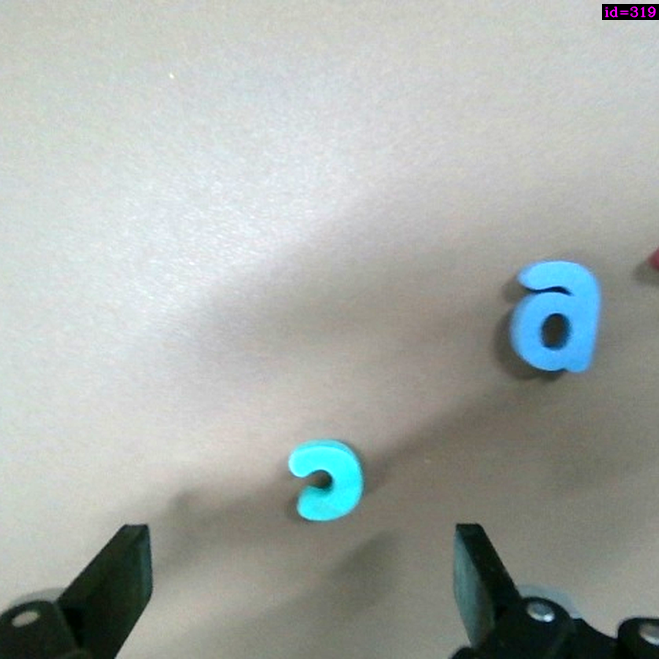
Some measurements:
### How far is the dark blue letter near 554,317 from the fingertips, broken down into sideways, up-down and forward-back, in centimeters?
It's 7.8 centimetres right, 6.7 centimetres up and 0.8 centimetres forward.

